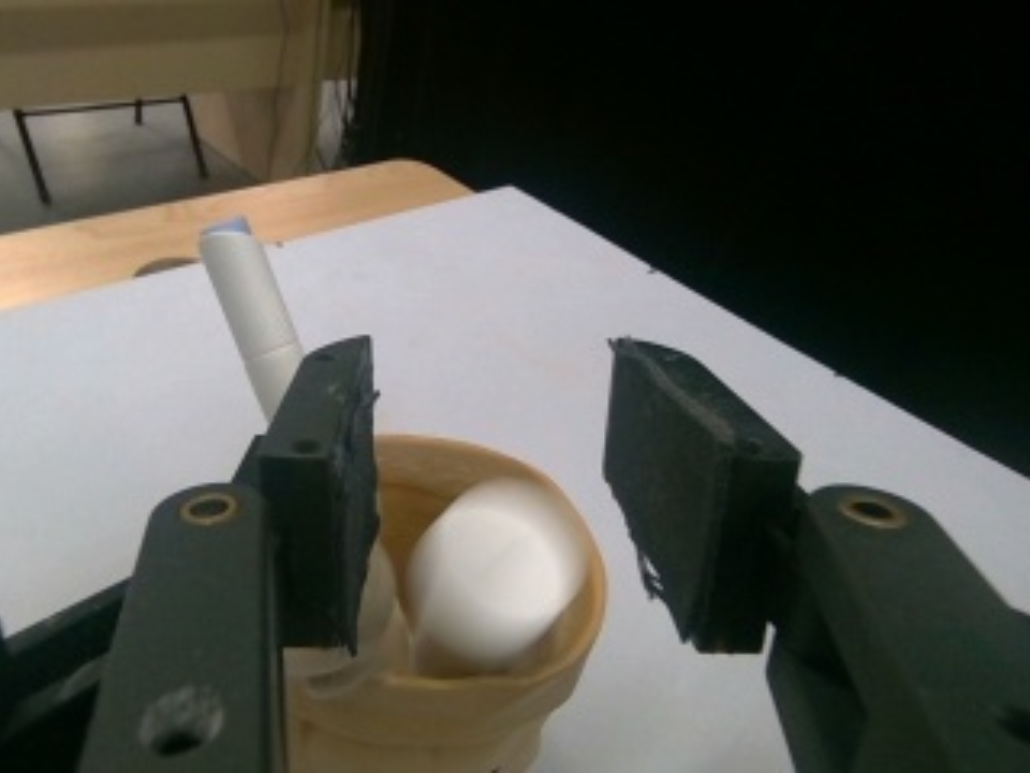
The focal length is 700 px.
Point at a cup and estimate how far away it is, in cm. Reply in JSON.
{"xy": [545, 710], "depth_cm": 14.1}
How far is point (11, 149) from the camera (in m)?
1.859
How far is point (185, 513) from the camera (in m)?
0.073
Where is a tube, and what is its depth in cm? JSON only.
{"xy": [252, 317], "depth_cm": 11.5}
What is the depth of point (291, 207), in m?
0.464
